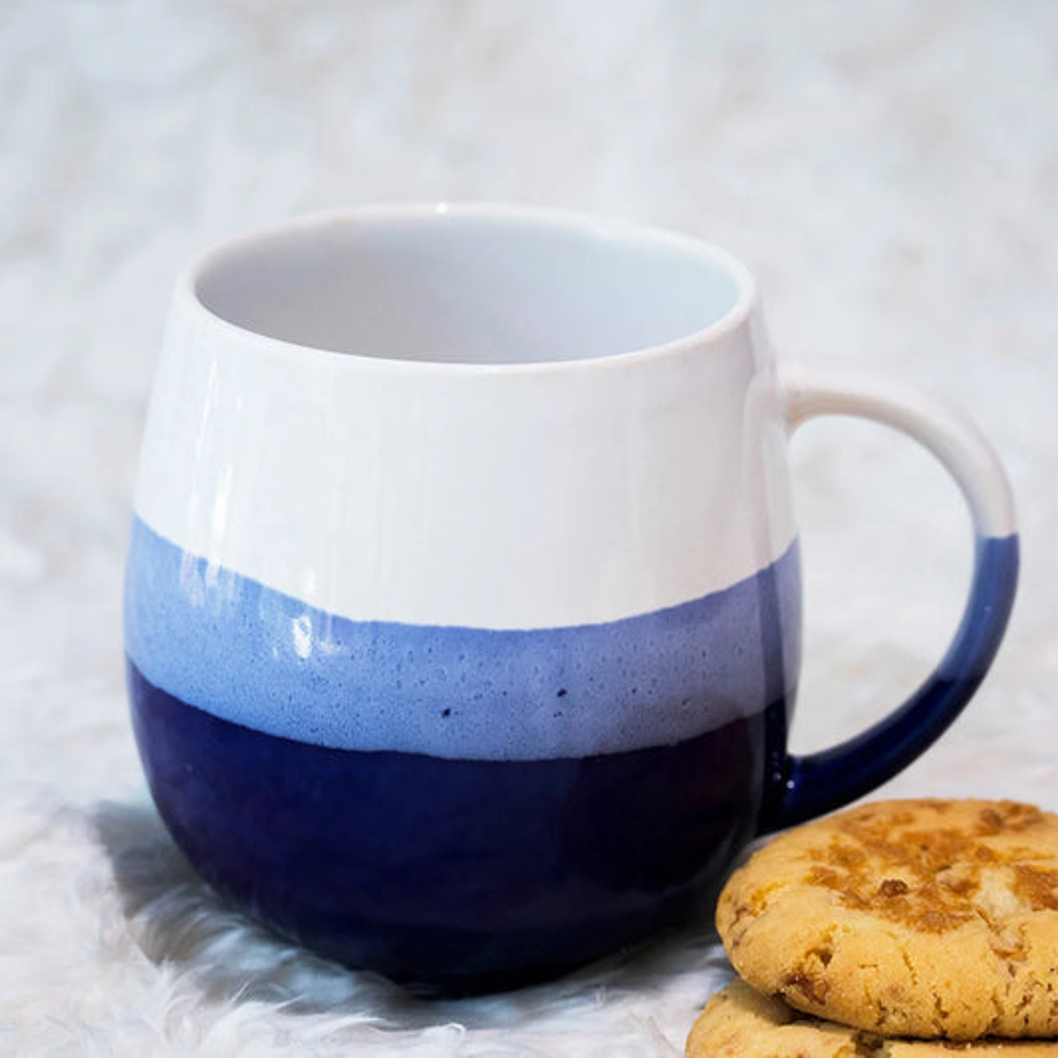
longest extent of the mug rim at (x=471, y=213)	0.086m.
estimated width of the blue ombré mug at (x=491, y=588)	0.118m.
distance from camera to the blue ombré mug at (x=491, y=588)	0.423m.
